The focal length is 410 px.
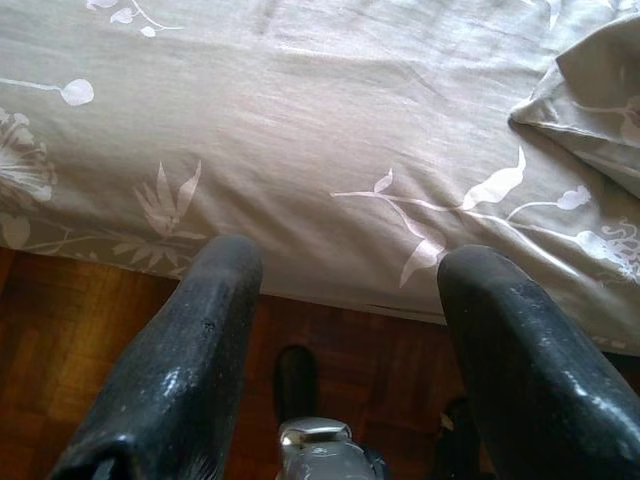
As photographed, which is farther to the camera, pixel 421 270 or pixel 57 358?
pixel 57 358

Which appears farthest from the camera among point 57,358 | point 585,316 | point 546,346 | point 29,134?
point 57,358

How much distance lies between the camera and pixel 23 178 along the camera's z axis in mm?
292

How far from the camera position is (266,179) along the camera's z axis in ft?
0.941

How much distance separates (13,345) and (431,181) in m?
0.775

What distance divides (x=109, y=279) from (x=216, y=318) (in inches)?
29.55

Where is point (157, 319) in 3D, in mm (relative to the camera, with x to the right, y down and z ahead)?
(-27, 13, 64)

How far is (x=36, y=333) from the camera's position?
70.1 cm

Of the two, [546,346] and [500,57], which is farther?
[500,57]

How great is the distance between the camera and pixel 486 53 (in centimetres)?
30.6

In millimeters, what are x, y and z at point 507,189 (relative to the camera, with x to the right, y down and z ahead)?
(134, -38, 295)

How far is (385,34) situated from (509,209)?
0.160 meters

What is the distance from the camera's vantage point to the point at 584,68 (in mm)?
282

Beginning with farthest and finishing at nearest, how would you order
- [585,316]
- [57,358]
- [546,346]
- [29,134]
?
[57,358], [585,316], [29,134], [546,346]

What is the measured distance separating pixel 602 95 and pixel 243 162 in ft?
0.850

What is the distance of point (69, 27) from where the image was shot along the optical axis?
0.279 meters

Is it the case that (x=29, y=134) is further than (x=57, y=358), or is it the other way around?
(x=57, y=358)

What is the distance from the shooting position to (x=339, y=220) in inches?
11.58

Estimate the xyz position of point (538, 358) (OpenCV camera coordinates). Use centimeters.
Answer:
(3.2, 1.8, 6.1)

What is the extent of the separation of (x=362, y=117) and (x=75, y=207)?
226 millimetres

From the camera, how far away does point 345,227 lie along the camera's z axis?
29.6 centimetres

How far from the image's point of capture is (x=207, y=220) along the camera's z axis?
11.74 inches
